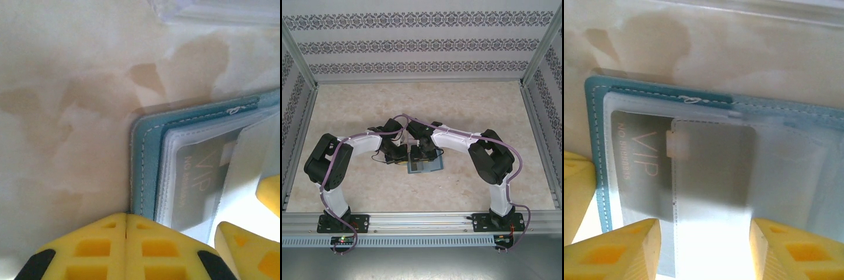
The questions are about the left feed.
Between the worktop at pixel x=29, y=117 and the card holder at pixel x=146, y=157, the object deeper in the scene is the card holder.
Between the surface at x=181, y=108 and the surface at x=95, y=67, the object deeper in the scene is the surface at x=181, y=108.
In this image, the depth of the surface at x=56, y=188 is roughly 0.071 metres.
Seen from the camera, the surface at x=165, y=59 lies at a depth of 0.071 metres.
